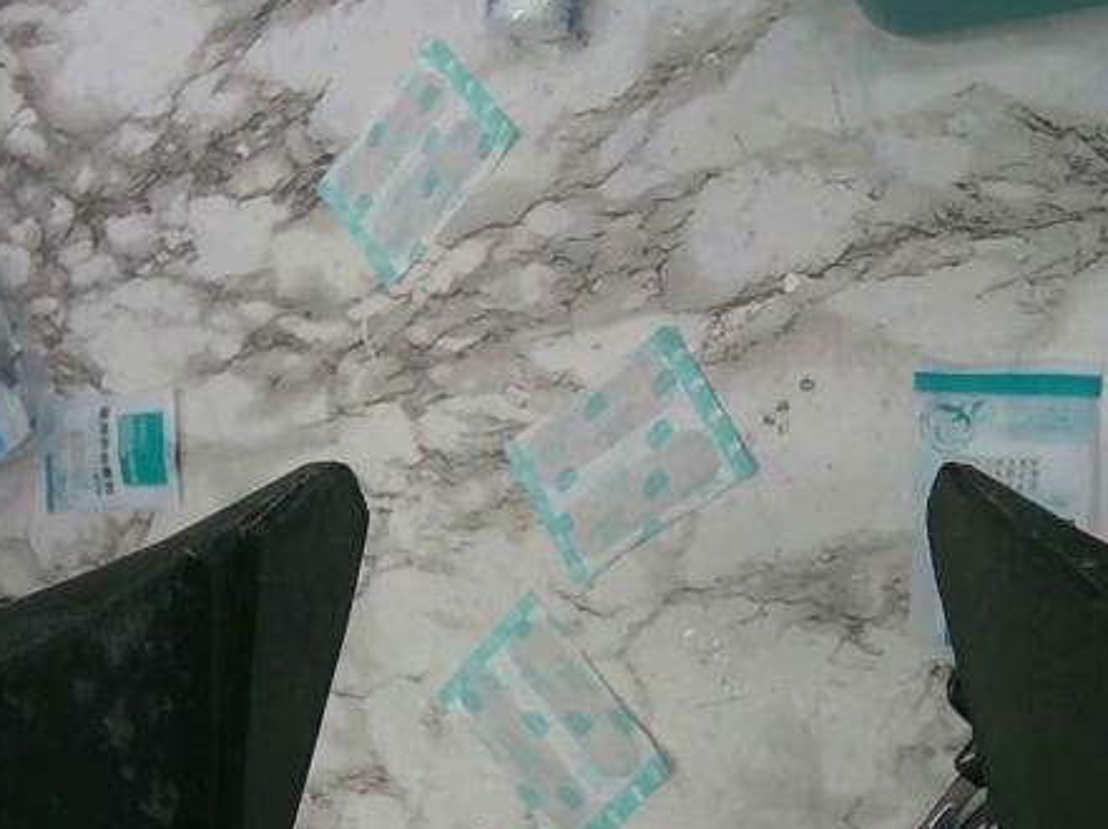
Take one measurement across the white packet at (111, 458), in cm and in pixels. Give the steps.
Real size ≈ 5.7 cm
Opposite edges: (109, 394), (114, 507)
Apparent size = √((114 − 109)² + (507 − 394)²) = 113 px
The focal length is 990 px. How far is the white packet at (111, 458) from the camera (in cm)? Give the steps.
Distance from the camera = focal length × real size / apparent size = 990 × 5.7 / 113 = 49.9 cm
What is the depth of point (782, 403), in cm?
35.7
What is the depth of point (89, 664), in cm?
8.1
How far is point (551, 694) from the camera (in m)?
0.39
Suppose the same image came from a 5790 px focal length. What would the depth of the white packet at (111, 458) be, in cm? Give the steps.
Distance from the camera = focal length × real size / apparent size = 5790 × 5.7 / 113 = 292.1 cm
